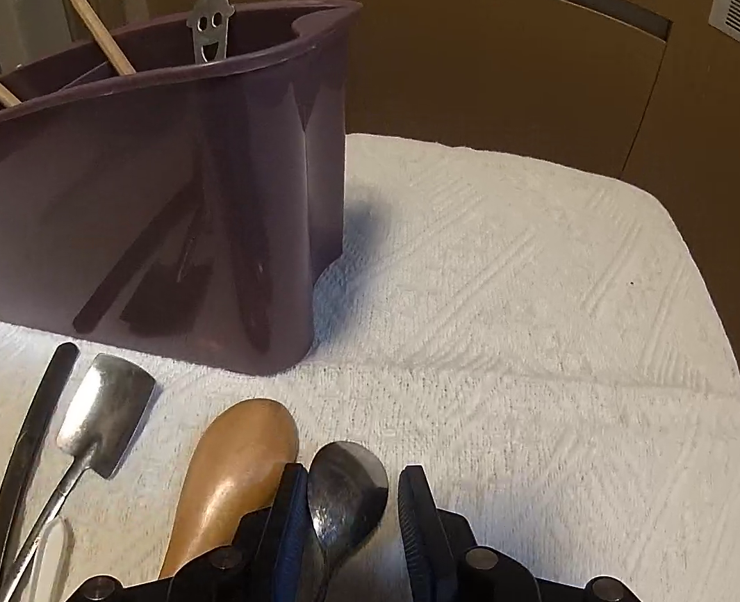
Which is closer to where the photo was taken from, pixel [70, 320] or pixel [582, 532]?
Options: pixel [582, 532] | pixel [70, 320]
pixel [582, 532]
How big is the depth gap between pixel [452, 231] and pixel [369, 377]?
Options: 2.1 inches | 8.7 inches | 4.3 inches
2.1 inches
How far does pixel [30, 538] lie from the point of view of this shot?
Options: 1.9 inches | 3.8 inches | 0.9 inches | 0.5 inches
3.8 inches
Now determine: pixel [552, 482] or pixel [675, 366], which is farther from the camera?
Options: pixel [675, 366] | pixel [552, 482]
pixel [675, 366]
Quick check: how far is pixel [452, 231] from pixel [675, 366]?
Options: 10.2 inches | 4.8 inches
4.8 inches
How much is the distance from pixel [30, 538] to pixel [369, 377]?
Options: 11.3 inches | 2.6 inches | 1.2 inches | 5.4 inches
5.4 inches
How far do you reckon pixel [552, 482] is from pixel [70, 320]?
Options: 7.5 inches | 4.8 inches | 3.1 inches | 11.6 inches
7.5 inches
